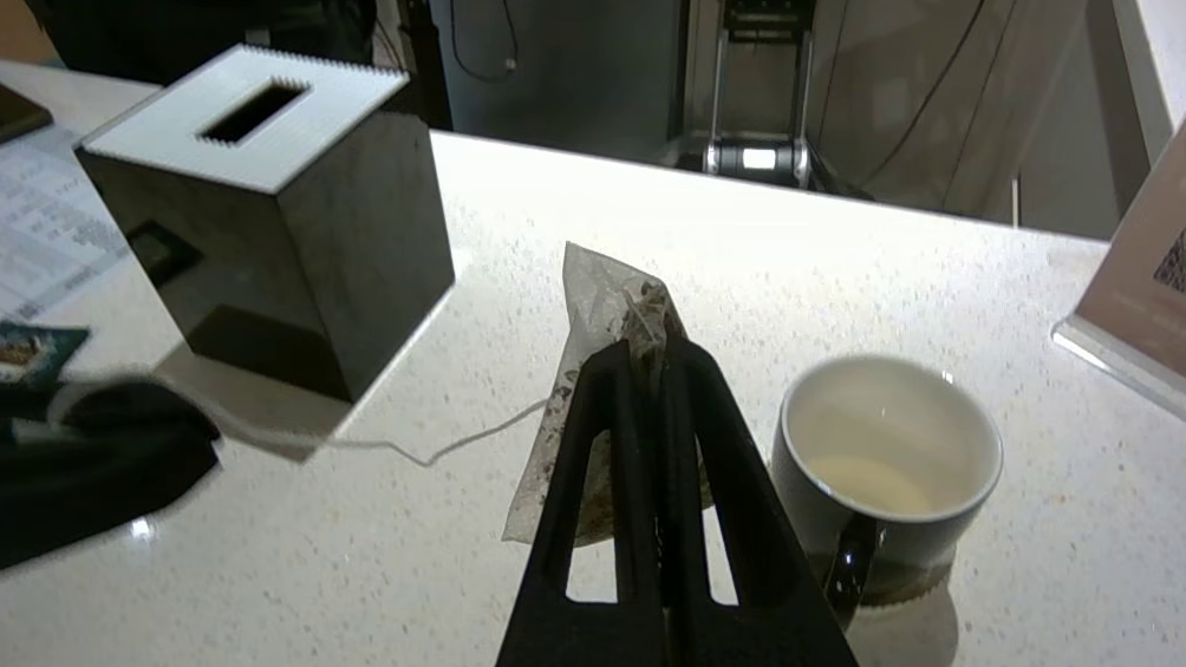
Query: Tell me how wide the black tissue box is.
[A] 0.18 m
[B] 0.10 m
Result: [A]
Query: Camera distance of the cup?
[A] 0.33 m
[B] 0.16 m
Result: [A]
